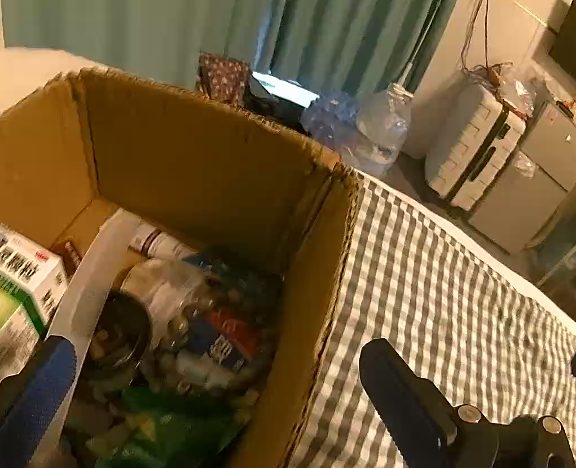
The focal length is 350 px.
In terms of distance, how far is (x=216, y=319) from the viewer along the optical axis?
19.8 cm

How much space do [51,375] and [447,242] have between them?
42.4 cm

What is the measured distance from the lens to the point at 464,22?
134.3 centimetres

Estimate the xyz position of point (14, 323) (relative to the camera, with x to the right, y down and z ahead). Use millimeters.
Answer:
(-115, 39, 110)

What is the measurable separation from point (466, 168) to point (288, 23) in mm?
1190

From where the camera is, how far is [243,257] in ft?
0.892

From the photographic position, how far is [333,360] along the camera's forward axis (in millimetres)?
275

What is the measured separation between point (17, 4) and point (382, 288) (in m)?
0.808

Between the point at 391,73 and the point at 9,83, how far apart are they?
1.799m

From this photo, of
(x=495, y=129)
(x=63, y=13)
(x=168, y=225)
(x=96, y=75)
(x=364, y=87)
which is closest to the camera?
(x=96, y=75)

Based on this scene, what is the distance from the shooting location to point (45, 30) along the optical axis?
525 millimetres

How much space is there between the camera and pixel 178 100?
19.5 centimetres

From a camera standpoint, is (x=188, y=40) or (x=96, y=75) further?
(x=188, y=40)

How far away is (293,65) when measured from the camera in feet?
6.094

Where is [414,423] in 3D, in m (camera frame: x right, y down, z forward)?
(0.034, 0.046, 0.073)

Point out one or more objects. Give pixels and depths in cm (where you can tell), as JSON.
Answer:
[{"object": "grey-checked cover", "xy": [456, 307], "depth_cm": 36.0}, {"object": "open cardboard box", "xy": [208, 120], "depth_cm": 19.9}, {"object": "green packet", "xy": [168, 436]}]

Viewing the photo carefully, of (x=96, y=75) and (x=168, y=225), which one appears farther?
(x=168, y=225)

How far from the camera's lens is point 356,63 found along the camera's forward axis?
1735mm
